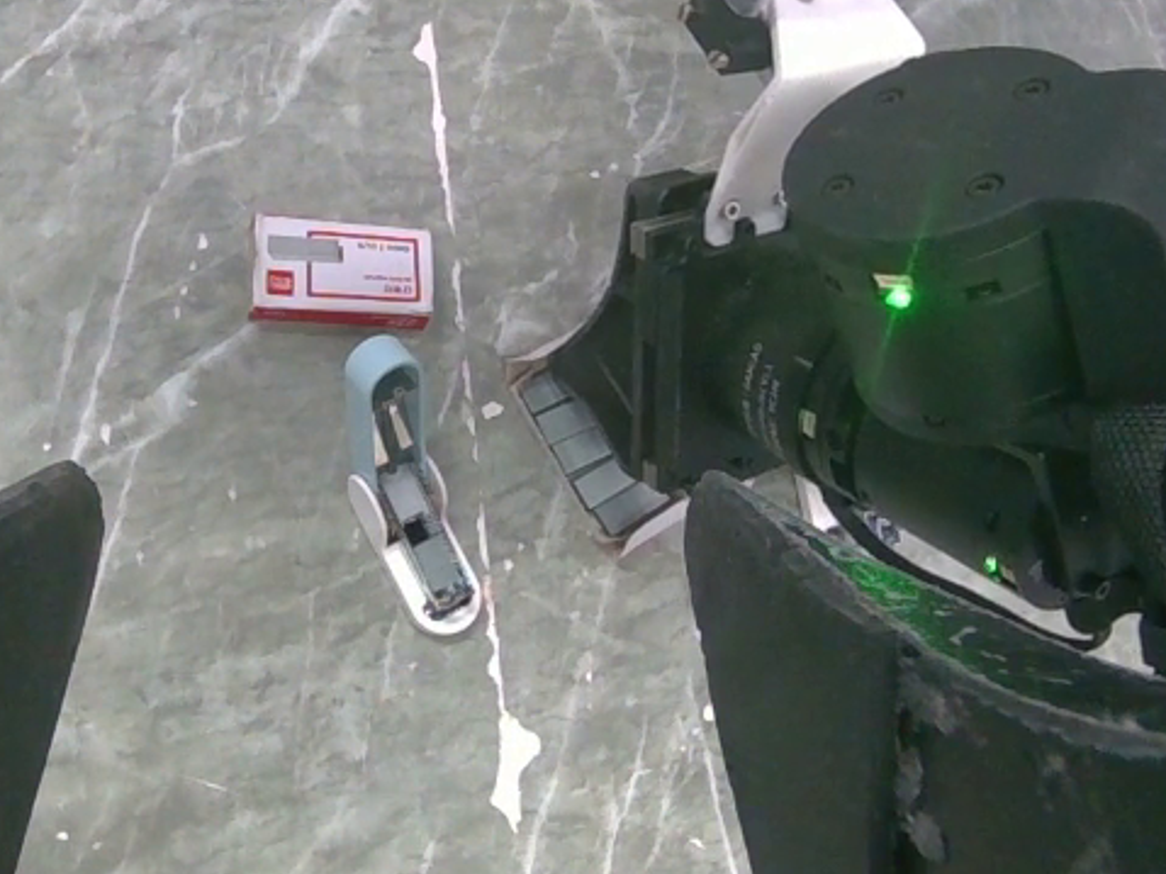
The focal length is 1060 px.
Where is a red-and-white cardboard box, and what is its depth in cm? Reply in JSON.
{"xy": [344, 273], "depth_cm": 39.7}
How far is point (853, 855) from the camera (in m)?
0.090
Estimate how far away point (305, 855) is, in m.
0.345
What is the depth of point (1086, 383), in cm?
19.2
